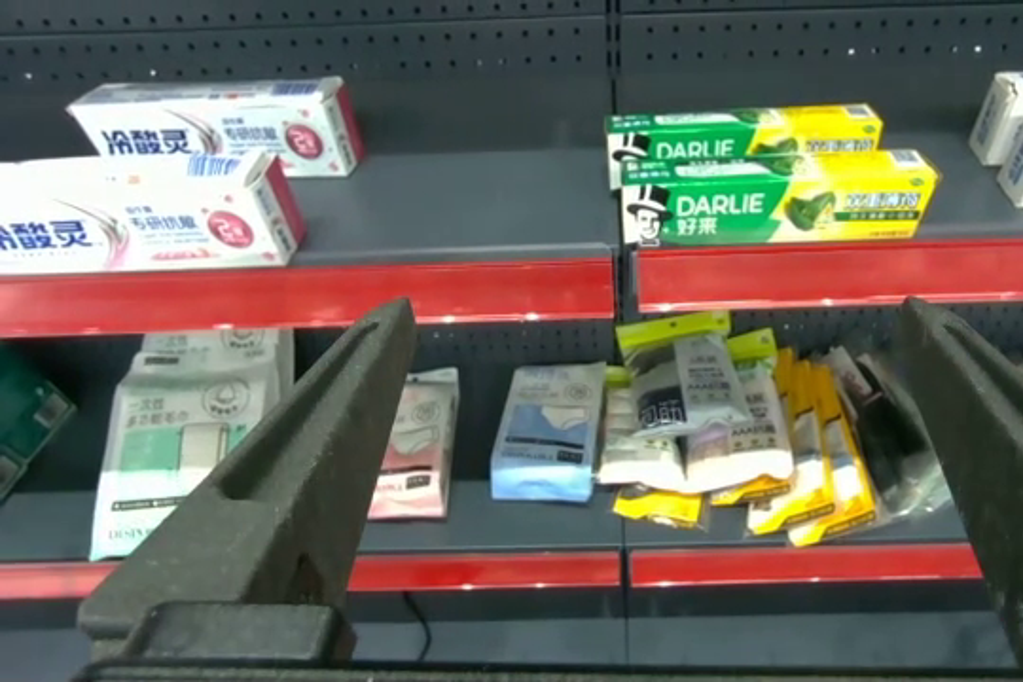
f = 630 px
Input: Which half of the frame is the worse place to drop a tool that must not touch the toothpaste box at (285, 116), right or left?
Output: left
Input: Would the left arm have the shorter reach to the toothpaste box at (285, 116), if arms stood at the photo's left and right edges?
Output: yes
